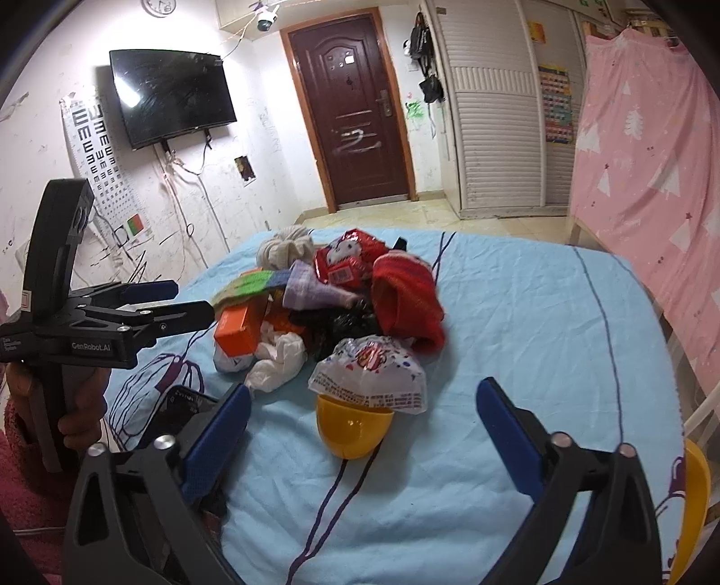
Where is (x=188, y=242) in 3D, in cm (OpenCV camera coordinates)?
(-84.5, -31.5, 113.4)

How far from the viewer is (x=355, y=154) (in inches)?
91.76

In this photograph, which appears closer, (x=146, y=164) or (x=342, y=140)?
(x=146, y=164)

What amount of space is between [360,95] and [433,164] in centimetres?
95.4

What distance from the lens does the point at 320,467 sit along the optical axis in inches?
5.36

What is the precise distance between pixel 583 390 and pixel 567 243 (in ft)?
6.270

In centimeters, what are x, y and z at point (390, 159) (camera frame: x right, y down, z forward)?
(27.4, -139.1, 233.2)

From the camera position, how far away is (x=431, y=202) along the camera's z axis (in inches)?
95.76

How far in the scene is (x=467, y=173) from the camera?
178.5 centimetres

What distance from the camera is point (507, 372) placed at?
0.532 ft

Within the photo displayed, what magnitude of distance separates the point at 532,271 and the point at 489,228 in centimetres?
188.2

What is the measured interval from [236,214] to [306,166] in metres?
1.188

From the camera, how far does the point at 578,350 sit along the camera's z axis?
0.515 ft

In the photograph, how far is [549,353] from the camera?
0.164 metres

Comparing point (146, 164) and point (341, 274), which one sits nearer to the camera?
point (341, 274)

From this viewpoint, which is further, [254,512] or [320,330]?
[320,330]

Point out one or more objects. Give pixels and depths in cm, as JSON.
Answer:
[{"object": "counter", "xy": [540, 324], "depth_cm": 18.5}, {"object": "wrapper", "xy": [369, 376], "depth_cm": 13.8}]

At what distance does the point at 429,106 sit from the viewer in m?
1.858
